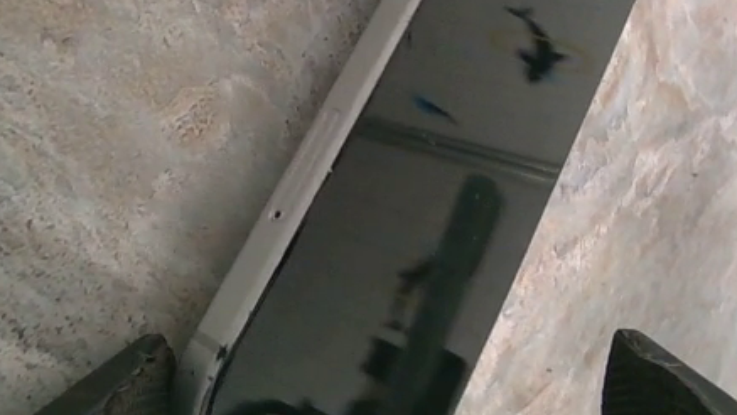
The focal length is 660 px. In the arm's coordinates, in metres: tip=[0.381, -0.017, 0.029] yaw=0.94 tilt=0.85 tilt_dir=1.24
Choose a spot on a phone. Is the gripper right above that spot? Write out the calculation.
Phone: pixel (326, 365)
Where the gripper would land: (309, 327)
Offset right in the image ≈ 0.003 m
Offset up in the image ≈ -0.009 m
Image right, in the arm's axes = (cos(yaw), sin(yaw)) = (cos(0.94), sin(0.94)) = (0.590, 0.808)
Image up, in the arm's axes = (-sin(yaw), cos(yaw)) = (-0.808, 0.590)
Move = offset right × image right + offset up × image up = 0.003 × (0.590, 0.808) + (-0.009) × (-0.808, 0.590) = (0.009, -0.003) m
Target = tip + move = (0.381, -0.017) + (0.009, -0.003) = (0.390, -0.020) m
Length of the move = √(0.009² + (-0.003)²) = 0.009 m
Lined up (within 0.02 m)? 0.009 < 0.02, so yes
